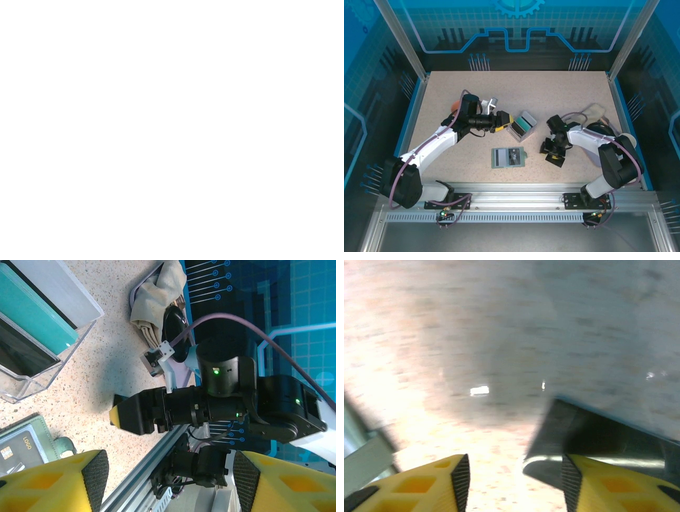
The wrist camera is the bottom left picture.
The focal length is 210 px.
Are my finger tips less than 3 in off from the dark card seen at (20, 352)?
No.

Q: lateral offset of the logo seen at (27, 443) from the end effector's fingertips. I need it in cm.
Left: 16.0 cm.

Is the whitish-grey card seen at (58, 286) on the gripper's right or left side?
Left.

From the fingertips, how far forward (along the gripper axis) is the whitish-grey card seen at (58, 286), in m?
0.156 m.

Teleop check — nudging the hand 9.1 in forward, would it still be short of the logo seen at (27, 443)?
No.

